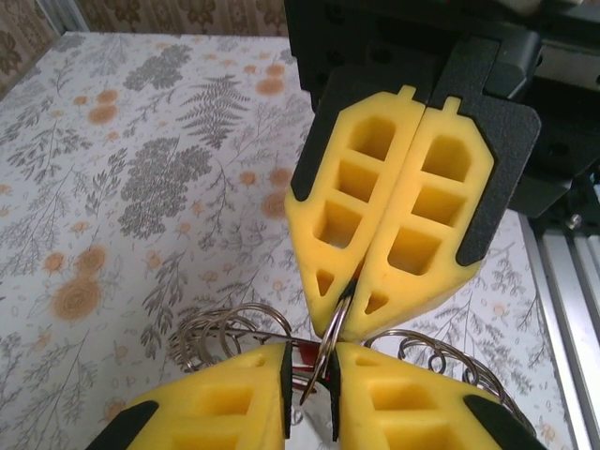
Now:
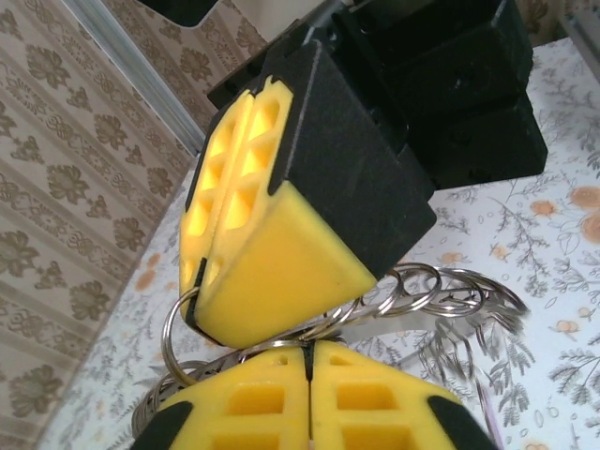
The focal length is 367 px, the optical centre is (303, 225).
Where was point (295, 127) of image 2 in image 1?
moved
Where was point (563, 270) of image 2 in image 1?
hidden
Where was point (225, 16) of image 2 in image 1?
out of view
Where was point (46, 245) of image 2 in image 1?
out of view
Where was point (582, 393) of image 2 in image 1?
[421, 356]
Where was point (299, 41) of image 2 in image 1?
moved
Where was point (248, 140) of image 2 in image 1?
moved
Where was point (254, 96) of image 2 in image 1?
moved
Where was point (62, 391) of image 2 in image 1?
out of view
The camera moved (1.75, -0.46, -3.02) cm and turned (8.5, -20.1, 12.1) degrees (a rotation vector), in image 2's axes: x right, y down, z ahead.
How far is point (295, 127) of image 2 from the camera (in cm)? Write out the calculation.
Same point in image 1: it moved, so can't triangulate
Depth ~ 7.5 cm
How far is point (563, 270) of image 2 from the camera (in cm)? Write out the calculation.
Same point in image 1: hidden, so can't triangulate
Depth ~ 32.2 cm
